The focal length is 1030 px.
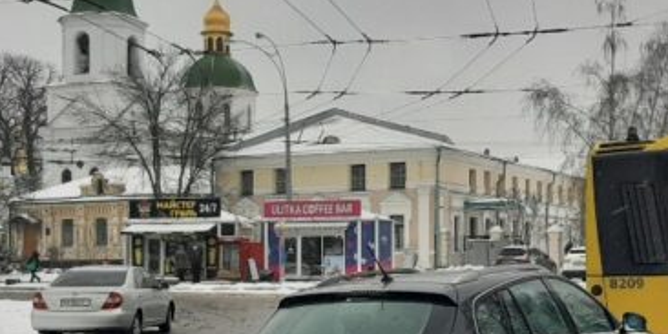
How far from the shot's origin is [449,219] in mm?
61601

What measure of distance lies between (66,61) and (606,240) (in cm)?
6521

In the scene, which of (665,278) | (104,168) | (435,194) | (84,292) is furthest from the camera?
(104,168)

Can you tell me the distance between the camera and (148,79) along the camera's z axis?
60185mm

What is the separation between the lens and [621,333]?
762 centimetres

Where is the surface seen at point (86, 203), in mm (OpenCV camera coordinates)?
(-15375, 2306, 64879)

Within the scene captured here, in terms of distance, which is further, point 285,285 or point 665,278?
point 285,285

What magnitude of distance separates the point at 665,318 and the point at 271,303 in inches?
880

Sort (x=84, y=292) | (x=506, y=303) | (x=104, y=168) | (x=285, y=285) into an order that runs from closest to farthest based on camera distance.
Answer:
(x=506, y=303) < (x=84, y=292) < (x=285, y=285) < (x=104, y=168)

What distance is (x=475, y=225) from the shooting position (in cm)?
6370

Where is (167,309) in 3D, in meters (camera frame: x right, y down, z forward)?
(-3.52, 3.02, 21.82)

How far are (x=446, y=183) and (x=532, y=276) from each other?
54666mm

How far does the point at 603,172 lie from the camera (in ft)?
40.6

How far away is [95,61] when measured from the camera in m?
72.9

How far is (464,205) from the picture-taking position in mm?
62000

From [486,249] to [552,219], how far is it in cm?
3813

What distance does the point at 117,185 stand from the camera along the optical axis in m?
66.8

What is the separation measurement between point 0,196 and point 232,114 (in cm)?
1740

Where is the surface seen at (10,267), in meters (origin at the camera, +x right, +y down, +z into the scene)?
(-20.05, 6.26, 64.63)

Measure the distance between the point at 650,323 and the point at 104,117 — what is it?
52.9 meters

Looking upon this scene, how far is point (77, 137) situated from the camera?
76233 millimetres

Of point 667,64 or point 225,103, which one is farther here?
point 225,103

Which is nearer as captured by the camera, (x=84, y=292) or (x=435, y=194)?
(x=84, y=292)
